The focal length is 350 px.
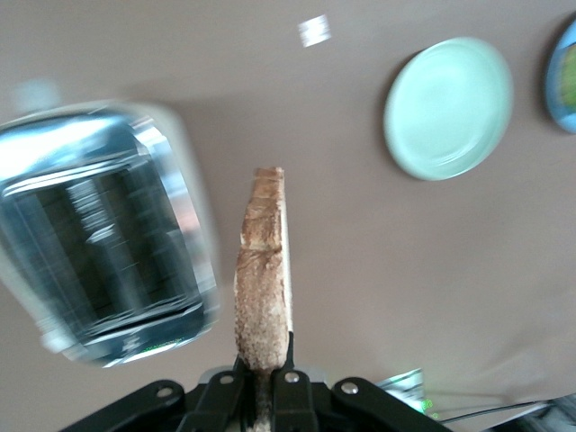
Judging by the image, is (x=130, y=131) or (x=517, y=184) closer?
(x=130, y=131)

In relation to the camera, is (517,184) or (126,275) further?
(517,184)

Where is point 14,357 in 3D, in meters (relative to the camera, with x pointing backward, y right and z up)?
(-0.516, -0.411, -0.205)

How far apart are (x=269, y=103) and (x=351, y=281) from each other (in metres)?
0.323

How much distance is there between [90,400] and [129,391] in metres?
0.061

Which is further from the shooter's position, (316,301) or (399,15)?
(316,301)

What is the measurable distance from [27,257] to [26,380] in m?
0.359

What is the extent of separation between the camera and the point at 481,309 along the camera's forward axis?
69.1cm

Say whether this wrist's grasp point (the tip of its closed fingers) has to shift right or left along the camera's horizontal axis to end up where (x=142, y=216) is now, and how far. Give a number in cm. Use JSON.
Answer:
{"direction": "left", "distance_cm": 12.6}

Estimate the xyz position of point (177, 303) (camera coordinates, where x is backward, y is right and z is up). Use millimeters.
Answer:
(-349, -114, -84)

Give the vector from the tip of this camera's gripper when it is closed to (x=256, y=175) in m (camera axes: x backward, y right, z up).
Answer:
(-0.011, -0.007, 0.084)

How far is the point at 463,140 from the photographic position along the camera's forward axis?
551mm

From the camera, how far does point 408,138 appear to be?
0.528 metres

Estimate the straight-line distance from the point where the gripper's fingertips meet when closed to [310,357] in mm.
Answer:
513

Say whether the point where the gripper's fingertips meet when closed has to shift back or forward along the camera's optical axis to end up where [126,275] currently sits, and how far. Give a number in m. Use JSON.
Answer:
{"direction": "forward", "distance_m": 0.165}

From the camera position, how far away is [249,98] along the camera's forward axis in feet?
1.541

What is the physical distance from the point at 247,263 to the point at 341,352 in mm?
579

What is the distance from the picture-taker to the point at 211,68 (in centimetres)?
44.8

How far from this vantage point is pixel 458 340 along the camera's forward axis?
27.82 inches

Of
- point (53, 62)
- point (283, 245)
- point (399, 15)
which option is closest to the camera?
point (283, 245)

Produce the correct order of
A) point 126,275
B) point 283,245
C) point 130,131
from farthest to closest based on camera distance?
point 126,275 > point 130,131 > point 283,245

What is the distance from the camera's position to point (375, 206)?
1.854 feet

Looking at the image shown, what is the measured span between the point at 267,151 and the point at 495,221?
0.436 m

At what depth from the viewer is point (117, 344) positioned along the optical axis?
0.342 meters

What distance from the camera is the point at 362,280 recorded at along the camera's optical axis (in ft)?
1.989

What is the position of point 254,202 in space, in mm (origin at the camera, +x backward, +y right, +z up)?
(-154, -16, 7)

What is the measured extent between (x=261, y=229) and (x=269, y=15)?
0.403 m
